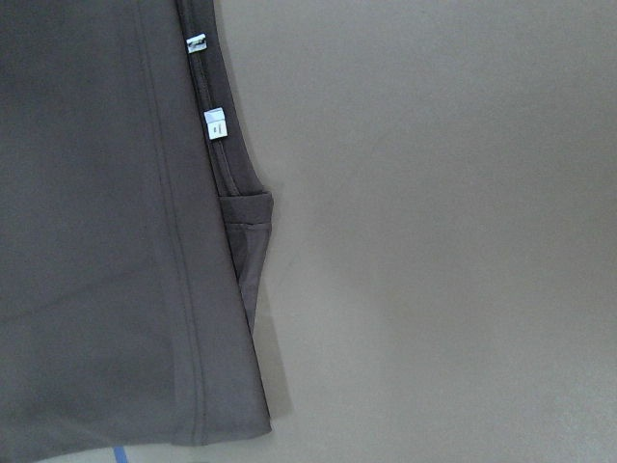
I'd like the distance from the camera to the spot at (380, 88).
10.4 inches

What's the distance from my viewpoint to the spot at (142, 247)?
12.2 inches

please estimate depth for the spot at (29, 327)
13.2 inches

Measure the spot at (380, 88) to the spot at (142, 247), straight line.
7.5 inches

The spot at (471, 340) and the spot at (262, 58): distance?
8.4 inches

